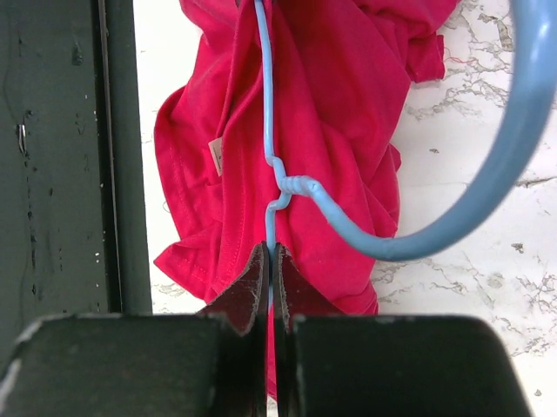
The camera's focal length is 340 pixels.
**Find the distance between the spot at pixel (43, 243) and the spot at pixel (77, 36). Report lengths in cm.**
17.6 cm.

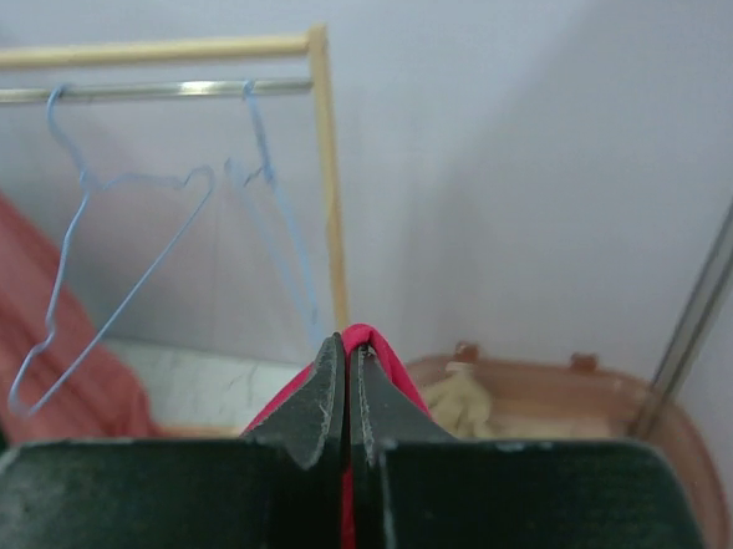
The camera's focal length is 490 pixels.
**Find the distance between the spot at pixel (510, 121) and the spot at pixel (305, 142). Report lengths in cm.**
26.2 cm.

